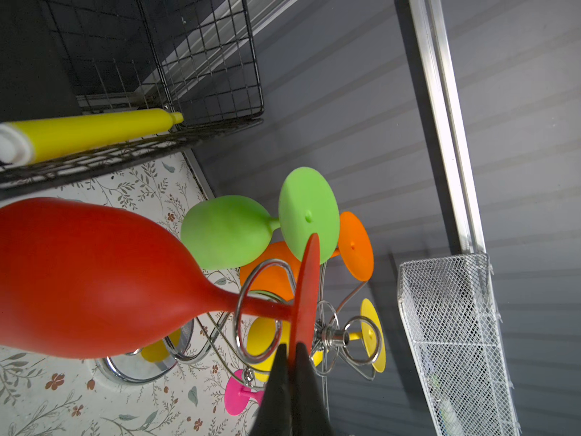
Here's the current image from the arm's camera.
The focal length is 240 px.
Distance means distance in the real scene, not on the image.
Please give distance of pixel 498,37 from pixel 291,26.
My estimate is 270 millimetres.
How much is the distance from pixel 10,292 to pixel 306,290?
Roughly 126 millimetres in a straight line.
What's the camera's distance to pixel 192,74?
It's roughly 460 millimetres from the lens.
